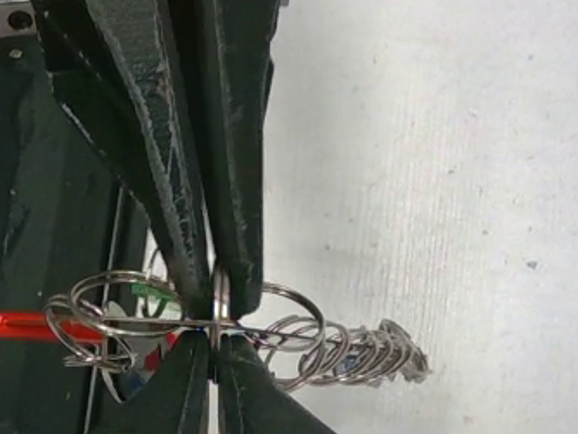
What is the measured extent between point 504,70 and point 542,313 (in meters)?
0.144

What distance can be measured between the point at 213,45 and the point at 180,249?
1.45 inches

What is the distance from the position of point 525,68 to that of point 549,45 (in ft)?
0.065

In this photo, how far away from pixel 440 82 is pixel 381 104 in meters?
0.037

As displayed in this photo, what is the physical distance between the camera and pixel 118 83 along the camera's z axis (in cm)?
15.5

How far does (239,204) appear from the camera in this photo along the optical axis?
0.408ft

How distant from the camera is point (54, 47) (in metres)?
0.158

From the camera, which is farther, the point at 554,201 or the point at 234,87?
the point at 554,201

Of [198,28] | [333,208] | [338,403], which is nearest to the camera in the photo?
[198,28]

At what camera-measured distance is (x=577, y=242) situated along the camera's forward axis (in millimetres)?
396

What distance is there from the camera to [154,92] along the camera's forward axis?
11.9cm

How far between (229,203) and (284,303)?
0.276 m

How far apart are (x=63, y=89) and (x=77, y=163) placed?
26.8 cm

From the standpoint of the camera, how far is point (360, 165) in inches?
16.17

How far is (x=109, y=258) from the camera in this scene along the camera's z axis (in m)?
0.405

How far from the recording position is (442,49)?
0.424 meters

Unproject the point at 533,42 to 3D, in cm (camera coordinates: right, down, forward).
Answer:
(14.3, -10.3, 42.3)

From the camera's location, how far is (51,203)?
413mm

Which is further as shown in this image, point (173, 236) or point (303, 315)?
point (303, 315)

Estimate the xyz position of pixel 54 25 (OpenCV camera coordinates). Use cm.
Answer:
(-5.4, -4.4, 15.4)

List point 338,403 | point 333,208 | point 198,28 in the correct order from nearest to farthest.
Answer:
point 198,28
point 338,403
point 333,208

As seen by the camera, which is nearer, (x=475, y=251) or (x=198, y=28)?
(x=198, y=28)

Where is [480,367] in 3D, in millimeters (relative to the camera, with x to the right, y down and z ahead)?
(105, 84, 383)
